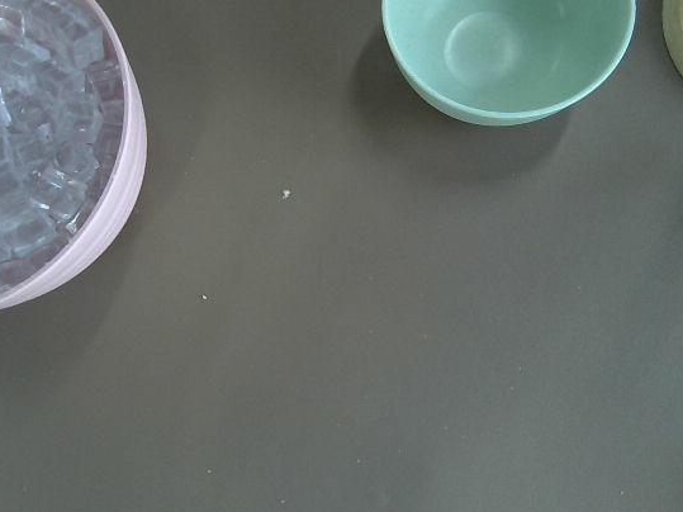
Input: Tell me the distance from the camera to the spot at (96, 178). I need it in inches. Tell me briefly.
Output: Close to 12.8 inches.
Input: Please give distance of the spot at (567, 373) from the spot at (96, 178). I need it in inches. Tell me briefly.
Output: 11.4 inches or so.
Input: Find the real distance, not the image one, between the spot at (9, 332) and the spot at (644, 13). I need it in inches. Tell me briefly.
Output: About 17.8 inches apart.
Input: The spot at (63, 194) vs the spot at (644, 13): is the first one farther from the camera?
Output: no
Input: Find the depth of the spot at (9, 332). I need it in inches. Tell me briefly.
Output: It's roughly 14.4 inches from the lens.
